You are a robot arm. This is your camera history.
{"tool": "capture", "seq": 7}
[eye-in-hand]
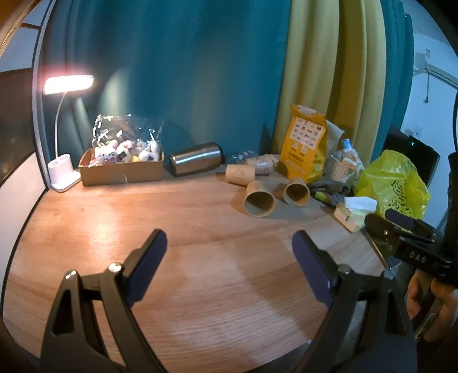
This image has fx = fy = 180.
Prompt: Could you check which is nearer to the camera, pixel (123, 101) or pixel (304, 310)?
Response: pixel (304, 310)

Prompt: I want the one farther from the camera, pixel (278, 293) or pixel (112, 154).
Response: pixel (112, 154)

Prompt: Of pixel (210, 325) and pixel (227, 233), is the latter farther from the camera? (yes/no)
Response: yes

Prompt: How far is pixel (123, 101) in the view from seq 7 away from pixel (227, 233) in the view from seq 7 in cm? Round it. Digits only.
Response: 46

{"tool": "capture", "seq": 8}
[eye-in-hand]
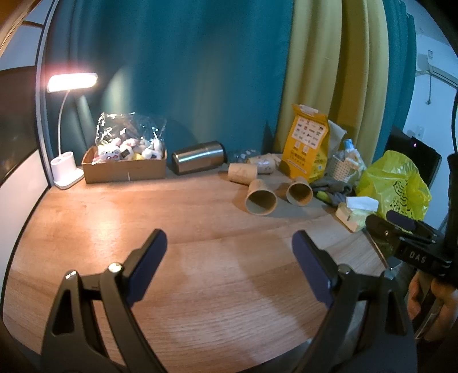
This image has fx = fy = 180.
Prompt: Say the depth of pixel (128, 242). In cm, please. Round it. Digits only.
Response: 28

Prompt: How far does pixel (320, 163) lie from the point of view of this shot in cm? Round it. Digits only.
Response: 54

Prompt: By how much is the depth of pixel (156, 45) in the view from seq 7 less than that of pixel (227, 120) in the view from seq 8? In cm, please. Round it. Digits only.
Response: 24

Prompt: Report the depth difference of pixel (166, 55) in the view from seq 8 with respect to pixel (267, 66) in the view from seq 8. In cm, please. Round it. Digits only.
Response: -12

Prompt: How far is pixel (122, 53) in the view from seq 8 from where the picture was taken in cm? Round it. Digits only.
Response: 32

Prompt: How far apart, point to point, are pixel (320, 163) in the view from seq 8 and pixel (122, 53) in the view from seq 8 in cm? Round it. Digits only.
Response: 72

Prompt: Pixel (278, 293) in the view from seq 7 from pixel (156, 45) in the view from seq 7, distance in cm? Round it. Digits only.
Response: 65

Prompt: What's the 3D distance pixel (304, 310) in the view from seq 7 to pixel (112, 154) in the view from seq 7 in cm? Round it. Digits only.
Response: 54

